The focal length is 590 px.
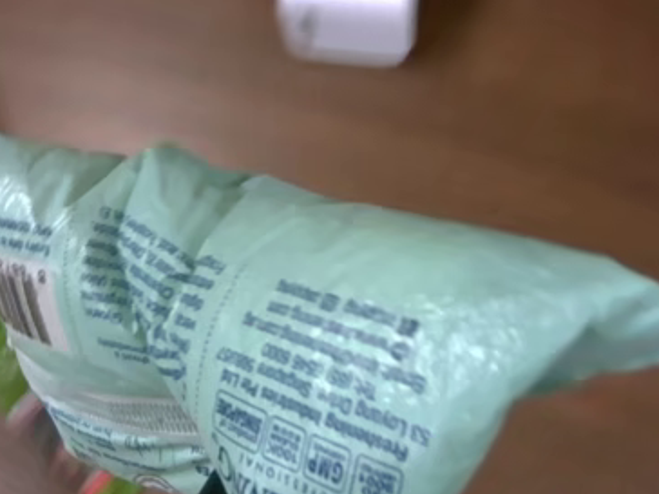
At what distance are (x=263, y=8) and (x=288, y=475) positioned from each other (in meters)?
0.441

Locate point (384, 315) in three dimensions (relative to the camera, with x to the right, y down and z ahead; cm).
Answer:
(0.7, 0.8, 7.0)

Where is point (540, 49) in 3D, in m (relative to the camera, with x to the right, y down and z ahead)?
(0.147, -0.138, 0.410)

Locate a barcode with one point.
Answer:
(19, 299)

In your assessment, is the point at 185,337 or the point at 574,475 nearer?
the point at 185,337

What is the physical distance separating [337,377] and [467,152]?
1.177 feet

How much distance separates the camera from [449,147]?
1.335ft

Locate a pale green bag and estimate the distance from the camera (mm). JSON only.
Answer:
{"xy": [290, 351], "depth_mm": 70}

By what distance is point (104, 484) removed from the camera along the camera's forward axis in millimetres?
380

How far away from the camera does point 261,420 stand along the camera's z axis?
6.9 cm

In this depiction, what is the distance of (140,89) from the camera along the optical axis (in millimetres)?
455

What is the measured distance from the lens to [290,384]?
6.9 centimetres

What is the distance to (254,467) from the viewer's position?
6.9cm

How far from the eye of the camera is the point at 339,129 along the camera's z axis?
1.384 feet

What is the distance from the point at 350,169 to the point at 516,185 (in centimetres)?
11.3

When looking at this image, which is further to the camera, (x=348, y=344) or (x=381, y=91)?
(x=381, y=91)

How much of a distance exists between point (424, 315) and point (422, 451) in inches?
0.60

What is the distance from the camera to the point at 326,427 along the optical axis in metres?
0.066

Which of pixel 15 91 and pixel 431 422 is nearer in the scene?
pixel 431 422
